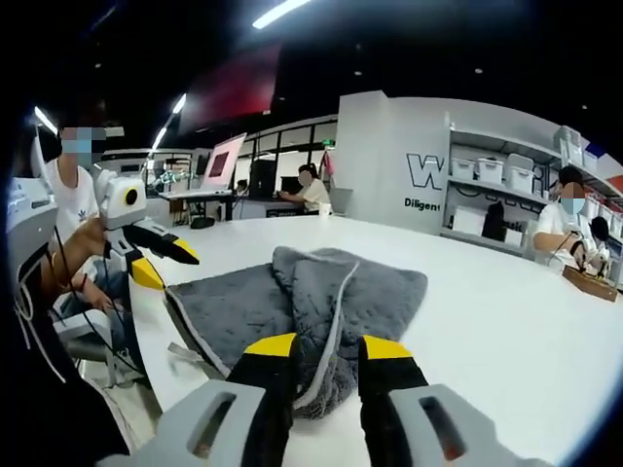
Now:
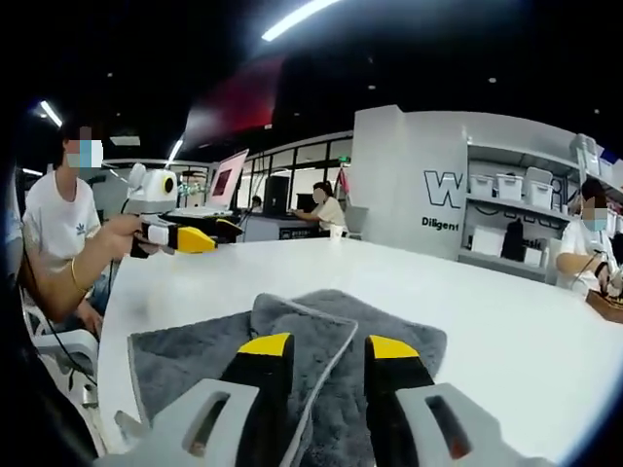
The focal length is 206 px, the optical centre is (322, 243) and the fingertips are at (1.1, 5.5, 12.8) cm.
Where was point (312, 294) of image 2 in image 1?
[317, 250]
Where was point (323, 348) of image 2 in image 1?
[333, 284]
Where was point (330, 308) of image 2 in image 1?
[333, 260]
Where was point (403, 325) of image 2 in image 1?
[394, 271]
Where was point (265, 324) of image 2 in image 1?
[287, 266]
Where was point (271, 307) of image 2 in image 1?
[288, 256]
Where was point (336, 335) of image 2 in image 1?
[343, 271]
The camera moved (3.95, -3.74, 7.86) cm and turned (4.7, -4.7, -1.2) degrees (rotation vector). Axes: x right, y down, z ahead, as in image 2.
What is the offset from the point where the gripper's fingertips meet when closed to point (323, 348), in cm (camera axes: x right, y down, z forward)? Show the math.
Same point in image 1: (333, 284)
Lens distortion: too large to triangulate
Depth ≈ 20.0 cm
Right of the camera ≈ 0.2 cm
Down from the camera ≈ 11.3 cm
Offset = (right, down, depth) - fingertips = (0.2, 11.3, 20.0) - (1.1, 5.5, 12.8) = (-0.9, 5.8, 7.2) cm
If I closed now, would that point be between the fingertips? no
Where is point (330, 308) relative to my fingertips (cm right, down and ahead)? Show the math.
Same point in image 1: (333, 260)
Lens distortion: too large to triangulate
Depth ≈ 31.9 cm
Right of the camera ≈ 1.3 cm
Down from the camera ≈ 10.5 cm
Offset = (right, down, depth) - fingertips = (1.3, 10.5, 31.9) - (1.1, 5.5, 12.8) = (0.2, 5.0, 19.1) cm
If I closed now, would that point be between the fingertips? no
